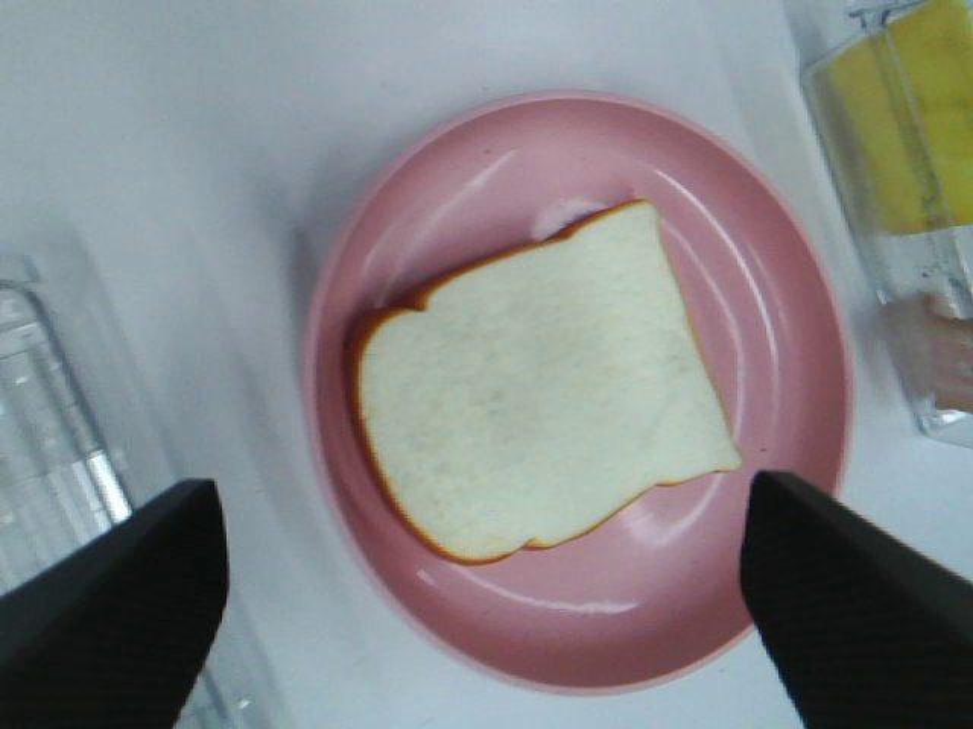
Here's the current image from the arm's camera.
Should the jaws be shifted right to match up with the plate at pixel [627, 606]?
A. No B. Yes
B.
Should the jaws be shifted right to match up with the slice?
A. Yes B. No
A.
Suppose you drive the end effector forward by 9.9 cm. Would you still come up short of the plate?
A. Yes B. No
A.
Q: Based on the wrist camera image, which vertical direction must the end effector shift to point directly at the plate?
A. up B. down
B.
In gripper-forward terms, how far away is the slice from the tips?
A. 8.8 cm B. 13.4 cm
B.
